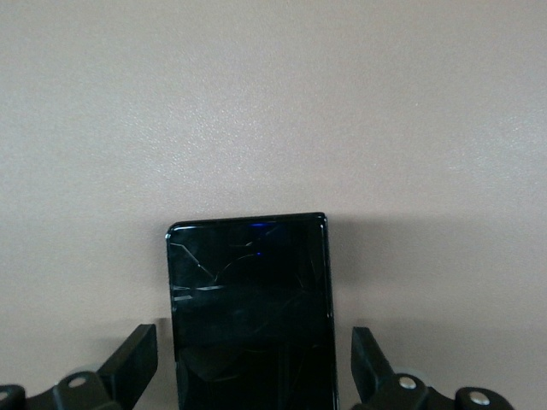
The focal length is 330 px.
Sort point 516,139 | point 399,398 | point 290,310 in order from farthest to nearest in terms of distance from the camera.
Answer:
point 516,139, point 290,310, point 399,398

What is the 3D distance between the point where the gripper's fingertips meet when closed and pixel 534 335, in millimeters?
140

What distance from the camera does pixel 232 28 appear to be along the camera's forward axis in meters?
0.153

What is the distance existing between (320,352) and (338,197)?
0.228 ft

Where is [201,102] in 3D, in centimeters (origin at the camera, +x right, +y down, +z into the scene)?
(-3.5, -5.0, 15.4)

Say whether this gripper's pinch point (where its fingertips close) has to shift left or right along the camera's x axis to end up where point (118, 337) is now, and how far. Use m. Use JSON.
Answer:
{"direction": "left", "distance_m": 0.065}

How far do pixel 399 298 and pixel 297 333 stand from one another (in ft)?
0.185

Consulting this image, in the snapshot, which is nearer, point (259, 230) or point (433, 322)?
point (259, 230)

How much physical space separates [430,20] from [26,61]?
18.9 cm

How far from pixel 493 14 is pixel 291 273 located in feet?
0.511

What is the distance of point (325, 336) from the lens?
14.0 cm

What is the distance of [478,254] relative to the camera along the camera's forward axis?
0.531ft

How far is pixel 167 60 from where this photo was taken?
0.500 ft

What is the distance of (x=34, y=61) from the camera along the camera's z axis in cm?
15.0

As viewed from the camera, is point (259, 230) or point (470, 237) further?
point (470, 237)

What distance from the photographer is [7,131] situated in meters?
0.150

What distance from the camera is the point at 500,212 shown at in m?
0.161

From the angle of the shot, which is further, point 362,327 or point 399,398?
point 362,327

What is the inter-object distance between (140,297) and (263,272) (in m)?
0.063

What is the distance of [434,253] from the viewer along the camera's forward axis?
161 millimetres

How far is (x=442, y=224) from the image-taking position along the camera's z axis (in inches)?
6.32

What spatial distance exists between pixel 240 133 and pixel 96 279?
0.097m

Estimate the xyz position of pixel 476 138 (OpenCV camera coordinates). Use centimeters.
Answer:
(9.7, -3.4, 15.9)

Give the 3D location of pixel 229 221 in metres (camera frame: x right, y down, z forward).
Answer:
(-0.020, 0.005, 0.141)

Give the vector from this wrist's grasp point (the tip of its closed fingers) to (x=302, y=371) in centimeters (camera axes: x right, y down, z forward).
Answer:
(2.2, 0.7, -2.5)

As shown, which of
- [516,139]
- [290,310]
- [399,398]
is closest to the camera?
[399,398]
